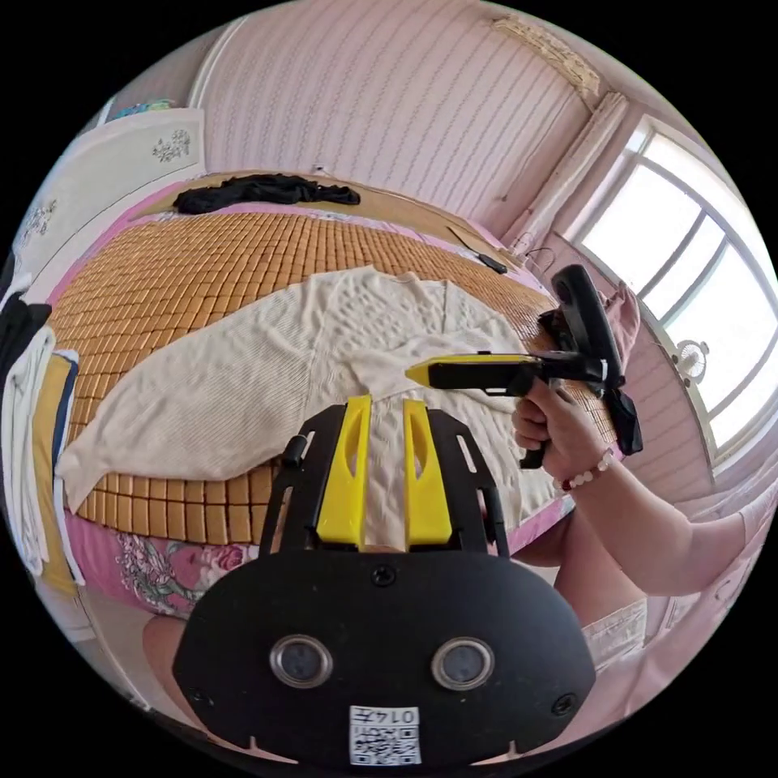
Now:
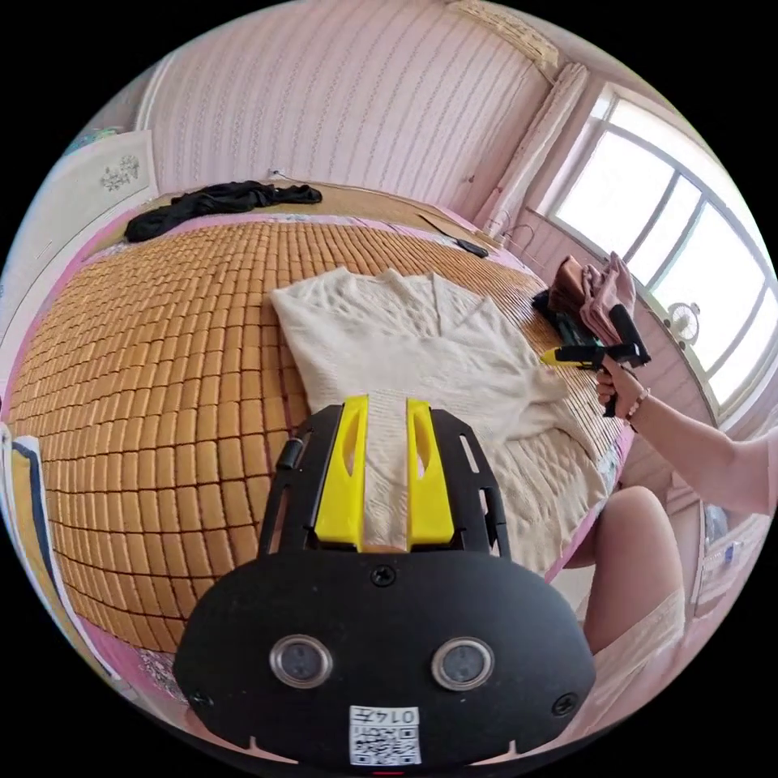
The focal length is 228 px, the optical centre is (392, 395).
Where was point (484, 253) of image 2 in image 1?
[503, 269]
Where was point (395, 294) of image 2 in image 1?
[411, 293]
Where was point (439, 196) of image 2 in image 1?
[471, 211]
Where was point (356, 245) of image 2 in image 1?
[385, 248]
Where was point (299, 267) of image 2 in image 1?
[334, 260]
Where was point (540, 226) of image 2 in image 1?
[565, 251]
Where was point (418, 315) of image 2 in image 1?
[427, 312]
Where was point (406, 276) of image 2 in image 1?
[423, 280]
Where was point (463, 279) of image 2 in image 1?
[475, 289]
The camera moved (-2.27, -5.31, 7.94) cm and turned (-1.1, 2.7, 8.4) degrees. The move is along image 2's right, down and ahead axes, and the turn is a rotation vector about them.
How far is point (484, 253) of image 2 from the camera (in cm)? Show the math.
Match in image 1: (503, 269)
Lens distortion: too large to triangulate
Depth ≈ 92.8 cm
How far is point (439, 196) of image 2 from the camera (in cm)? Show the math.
Match in image 1: (471, 211)
Lens distortion: too large to triangulate
Depth ≈ 156.5 cm
